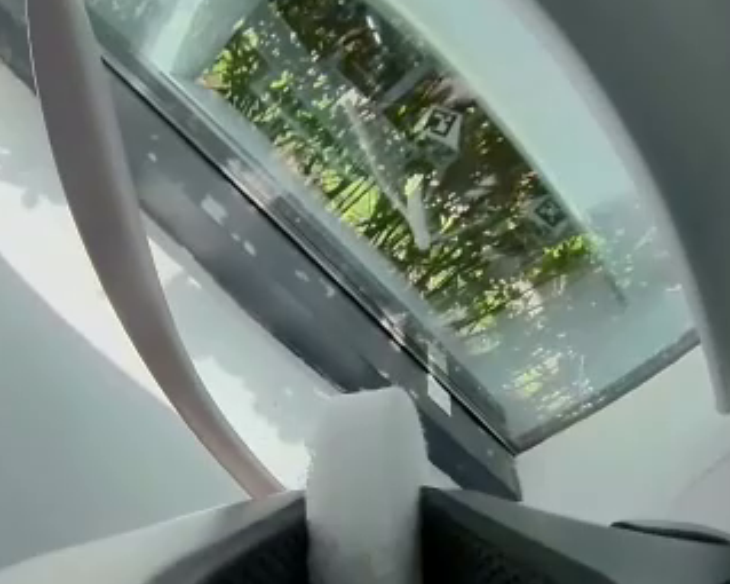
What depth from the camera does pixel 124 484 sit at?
153 millimetres

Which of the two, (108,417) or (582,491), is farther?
(582,491)

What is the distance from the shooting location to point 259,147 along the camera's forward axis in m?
0.438

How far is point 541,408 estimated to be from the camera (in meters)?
0.467

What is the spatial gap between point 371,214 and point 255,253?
0.633 feet

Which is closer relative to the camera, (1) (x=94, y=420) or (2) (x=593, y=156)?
(1) (x=94, y=420)

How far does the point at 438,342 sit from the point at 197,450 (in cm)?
35.6

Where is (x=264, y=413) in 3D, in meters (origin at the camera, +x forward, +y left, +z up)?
(0.260, 0.081, -0.096)

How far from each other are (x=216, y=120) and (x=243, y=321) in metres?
0.301

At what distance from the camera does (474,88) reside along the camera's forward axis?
38.1 cm

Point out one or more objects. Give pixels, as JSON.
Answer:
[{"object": "long window", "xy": [426, 200]}]

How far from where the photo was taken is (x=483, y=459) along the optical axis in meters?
0.374

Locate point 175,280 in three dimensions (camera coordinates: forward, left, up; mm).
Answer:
(280, 164, 12)

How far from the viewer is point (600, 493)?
317mm

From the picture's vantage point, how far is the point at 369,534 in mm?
81

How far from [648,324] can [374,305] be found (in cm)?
40.5

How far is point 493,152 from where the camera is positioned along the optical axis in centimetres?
40.3

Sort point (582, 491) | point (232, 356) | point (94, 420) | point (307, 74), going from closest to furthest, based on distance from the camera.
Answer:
point (94, 420), point (232, 356), point (582, 491), point (307, 74)
